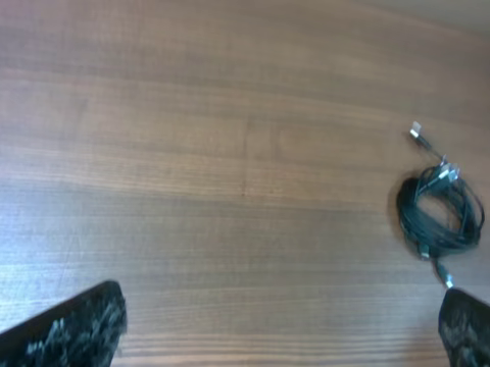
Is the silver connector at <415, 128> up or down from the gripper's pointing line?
Down

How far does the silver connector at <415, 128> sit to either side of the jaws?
17.6 centimeters right

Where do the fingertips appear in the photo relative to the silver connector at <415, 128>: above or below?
Below

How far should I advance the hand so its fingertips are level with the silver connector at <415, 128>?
Approx. 36.8 centimeters

